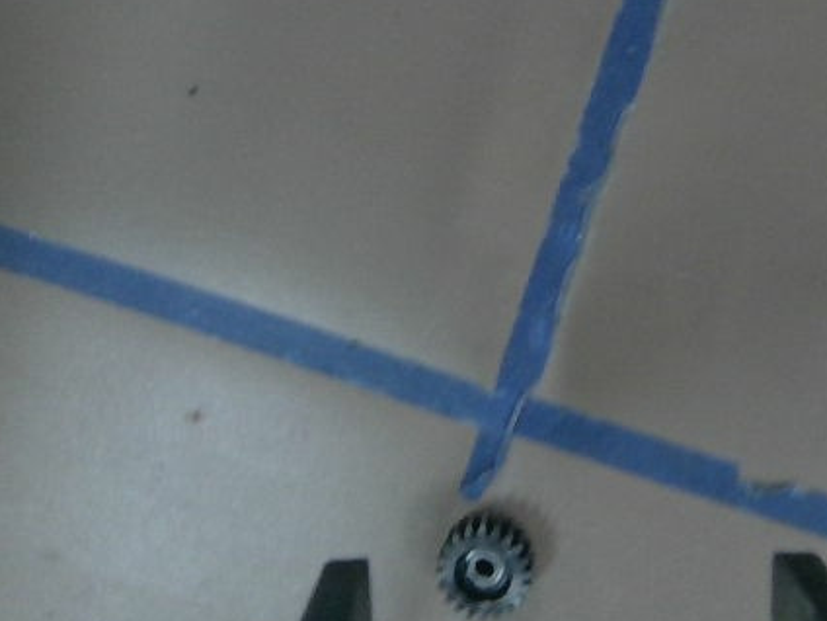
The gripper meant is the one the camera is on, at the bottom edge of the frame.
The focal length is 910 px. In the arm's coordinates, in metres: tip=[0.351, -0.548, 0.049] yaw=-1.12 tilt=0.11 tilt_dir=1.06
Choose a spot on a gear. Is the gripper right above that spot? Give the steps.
Gear: at (486, 551)
Going straight down, the gripper lands at: (567, 508)
Error right in the image ≈ -0.020 m
Error up in the image ≈ -0.011 m
Image right, in the arm's axes = (cos(yaw), sin(yaw)) = (cos(-1.12), sin(-1.12)) = (0.436, -0.900)
Image up, in the arm's axes = (-sin(yaw), cos(yaw)) = (0.900, 0.436)
Move = error right × image right + error up × image up = -0.020 × (0.436, -0.900) + (-0.011) × (0.900, 0.436) = (-0.019, 0.013) m
Goal = tip + move = (0.351, -0.548) + (-0.019, 0.013) = (0.332, -0.535) m
Distance to move = √((-0.019)² + 0.013²) = 0.023 m
Lined up (within 0.02 m)? 0.023 ≥ 0.02, so no
